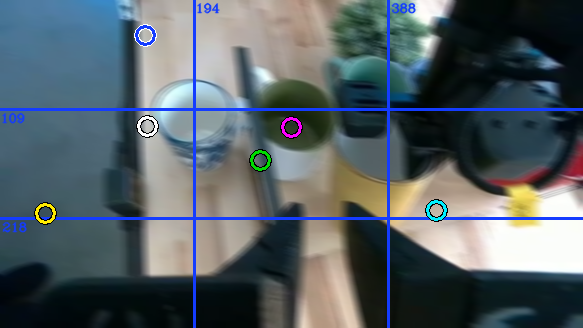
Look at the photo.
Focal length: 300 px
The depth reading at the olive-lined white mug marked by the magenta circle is 16.1 inches.
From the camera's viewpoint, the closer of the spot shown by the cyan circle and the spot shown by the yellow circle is the spot shown by the cyan circle.
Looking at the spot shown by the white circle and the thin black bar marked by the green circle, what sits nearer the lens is the thin black bar marked by the green circle.
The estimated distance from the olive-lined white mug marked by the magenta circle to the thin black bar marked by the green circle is 6.7 inches.
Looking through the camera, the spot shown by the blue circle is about 19.4 inches away.
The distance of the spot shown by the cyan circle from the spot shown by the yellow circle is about 53.4 inches.
